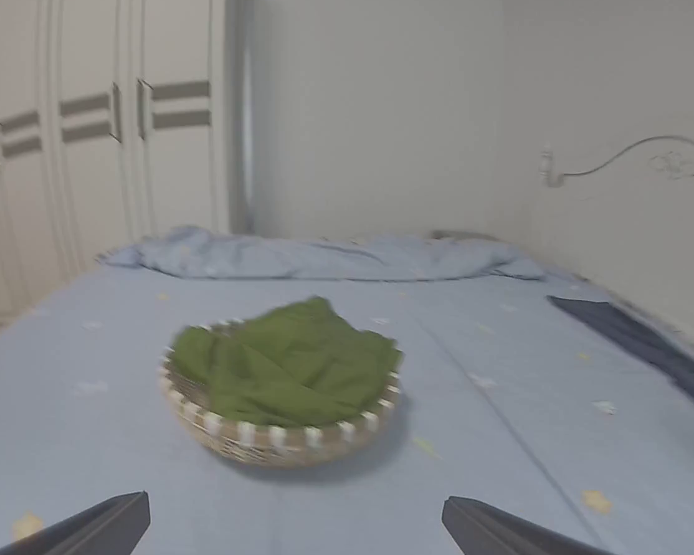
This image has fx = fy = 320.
Operator: How far off is the spot at pixel 150,550 from whoever took this picture?
Robot: 6.9 inches
Operator: Looking at this photo, what's the depth of the spot at pixel 118,260?
Robot: 38.4 inches
Operator: Estimate the distance between the camera and the spot at pixel 45,275.
Robot: 47.5 inches
